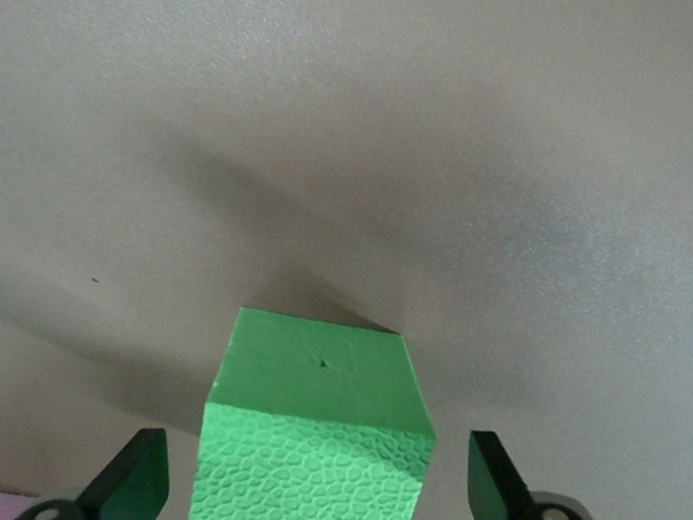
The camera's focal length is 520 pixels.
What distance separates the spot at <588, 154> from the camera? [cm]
17.6
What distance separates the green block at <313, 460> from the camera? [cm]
13.5
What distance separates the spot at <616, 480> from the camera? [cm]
22.0
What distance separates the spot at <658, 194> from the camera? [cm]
18.2
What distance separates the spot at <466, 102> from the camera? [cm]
16.9
